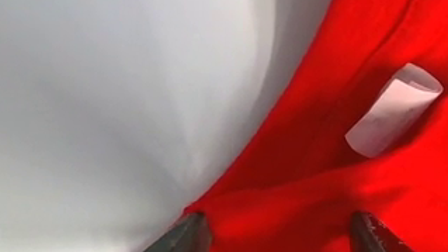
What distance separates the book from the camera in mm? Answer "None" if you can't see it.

None

How long is the small white label from one end to the other in mm? Answer "None" if you can't see it.

27mm

